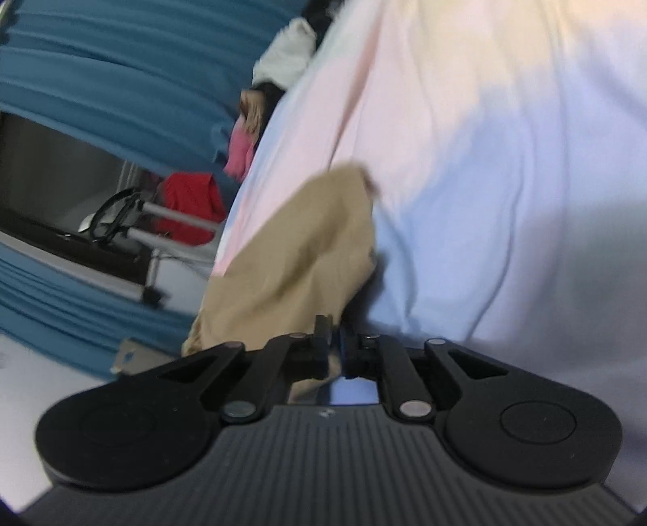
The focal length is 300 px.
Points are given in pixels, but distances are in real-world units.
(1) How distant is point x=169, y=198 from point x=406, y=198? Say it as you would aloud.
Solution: One hundred thirteen centimetres.
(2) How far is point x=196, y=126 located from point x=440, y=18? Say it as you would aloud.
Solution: One hundred thirty-four centimetres.
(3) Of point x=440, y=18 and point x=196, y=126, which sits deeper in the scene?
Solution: Point x=196, y=126.
